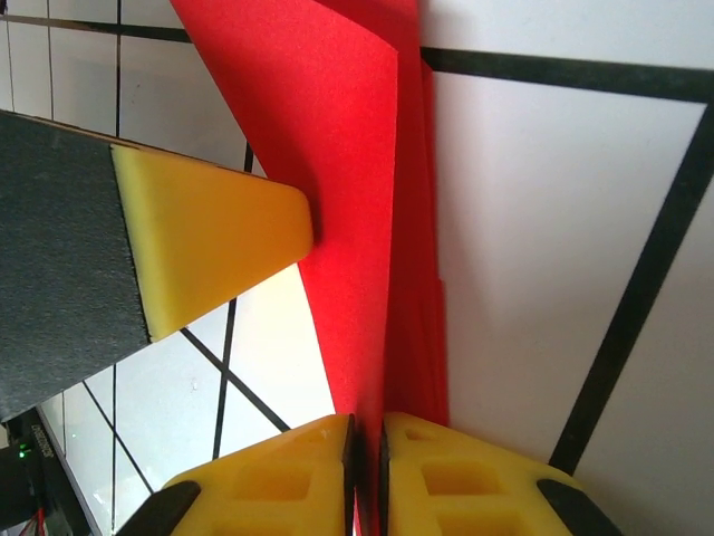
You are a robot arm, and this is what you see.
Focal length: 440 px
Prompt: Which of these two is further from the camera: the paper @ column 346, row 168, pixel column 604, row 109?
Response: The paper @ column 346, row 168.

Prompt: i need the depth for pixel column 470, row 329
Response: 8cm.

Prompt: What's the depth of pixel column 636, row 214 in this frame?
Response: 6cm.

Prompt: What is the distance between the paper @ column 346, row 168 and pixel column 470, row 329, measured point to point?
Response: 4cm.

